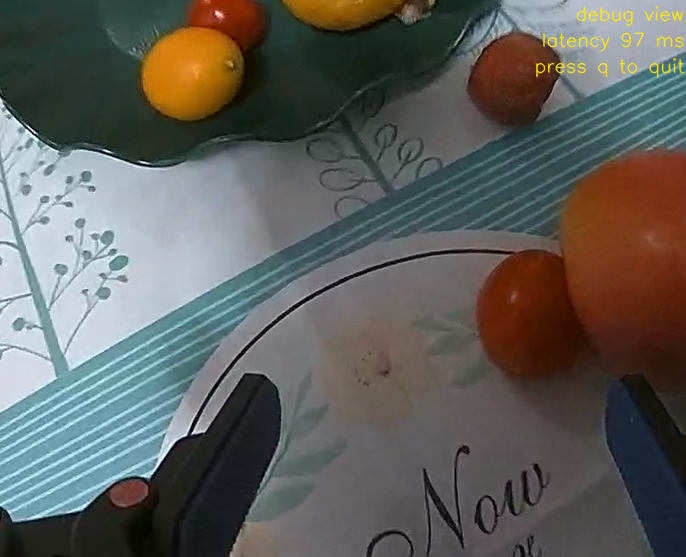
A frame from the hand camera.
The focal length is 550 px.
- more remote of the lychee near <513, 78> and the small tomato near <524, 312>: The lychee.
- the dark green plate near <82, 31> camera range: 20 cm.
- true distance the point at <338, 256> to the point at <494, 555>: 10 cm.
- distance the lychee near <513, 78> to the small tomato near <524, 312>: 8 cm.
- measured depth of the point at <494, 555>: 14 cm.
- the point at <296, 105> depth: 17 cm.
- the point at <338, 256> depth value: 17 cm.
